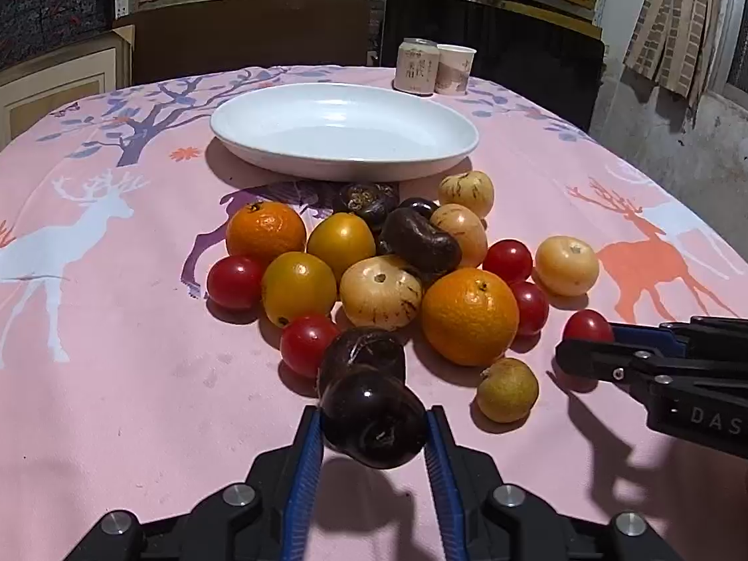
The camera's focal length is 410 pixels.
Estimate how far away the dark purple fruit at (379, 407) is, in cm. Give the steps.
Real size ≈ 2.5 cm
Endpoints: (353, 458), (395, 378)
Apparent size = √((395 - 353)² + (458 - 378)²) = 90 px
Distance from the camera = focal length × real size / apparent size = 410 × 2.5 / 90 = 11.4 cm
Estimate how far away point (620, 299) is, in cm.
24.9
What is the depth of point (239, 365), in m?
0.180
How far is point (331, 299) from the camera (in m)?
0.193
